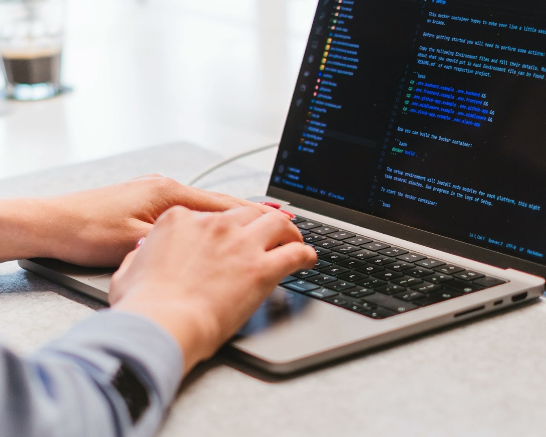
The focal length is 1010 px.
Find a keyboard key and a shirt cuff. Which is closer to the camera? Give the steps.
Keyboard key: at (390, 302), depth ≈ 83.4 cm
Shirt cuff: at (128, 349), depth ≈ 69.3 cm
Comparison: 69.3 < 83.4
Closer: shirt cuff
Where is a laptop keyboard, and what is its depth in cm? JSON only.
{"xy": [376, 274], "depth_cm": 89.4}
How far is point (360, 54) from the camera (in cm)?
106.0
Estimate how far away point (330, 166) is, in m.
1.075
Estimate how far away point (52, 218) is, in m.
0.950
